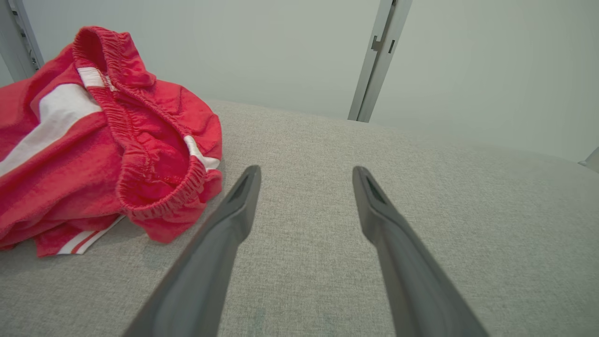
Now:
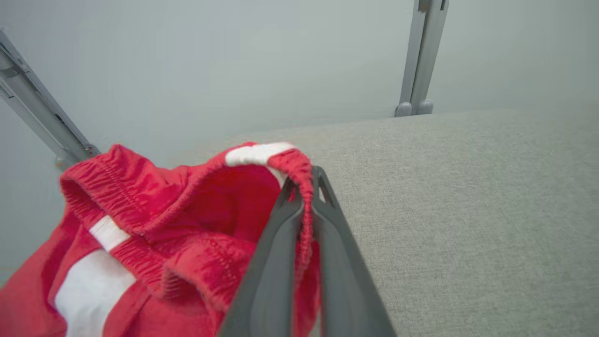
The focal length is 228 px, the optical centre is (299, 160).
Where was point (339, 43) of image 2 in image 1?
[306, 56]
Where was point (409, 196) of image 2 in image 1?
[311, 151]
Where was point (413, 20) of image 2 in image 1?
[366, 54]
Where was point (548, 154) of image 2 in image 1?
[421, 152]
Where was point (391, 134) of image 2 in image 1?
[319, 121]
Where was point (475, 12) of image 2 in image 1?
[413, 61]
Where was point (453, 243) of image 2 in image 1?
[328, 178]
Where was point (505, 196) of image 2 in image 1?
[377, 164]
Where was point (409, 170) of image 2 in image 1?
[319, 139]
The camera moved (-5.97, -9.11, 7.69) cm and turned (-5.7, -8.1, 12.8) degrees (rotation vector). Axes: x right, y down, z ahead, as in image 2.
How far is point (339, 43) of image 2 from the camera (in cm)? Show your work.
Same point in image 1: (306, 56)
Lens distortion: small
Corrected for the turn = (306, 56) rotated by (5.7, 8.1, -12.8) degrees = (312, 24)
Shift in x = 312 - 339 = -27 px
Pixels from centre = 312 - 299 = 13 px
Depth = (focal length * move right - pixels from centre * move ahead) / shift = (228 * (-5.97) - 13 * 7.69) / (-27) = (-1361.16 - 99.97) / (-27) = -1461.13 / (-27) = 54.1 cm
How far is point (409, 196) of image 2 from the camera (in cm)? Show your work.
Same point in image 1: (311, 151)
Lens distortion: small
Corrected for the turn = (311, 151) rotated by (5.7, 8.1, -12.8) degrees = (339, 122)
Shift in y = 122 - 196 = -74 px
Pixels from centre = 122 - 160 = -38 px
Depth = (focal length * move down - pixels from centre * move ahead) / shift = (228 * (-9.11) - (-38) * 7.69) / (-74) = (-2077.08 - (-292.22)) / (-74) = -1784.86 / (-74) = 24.1 cm
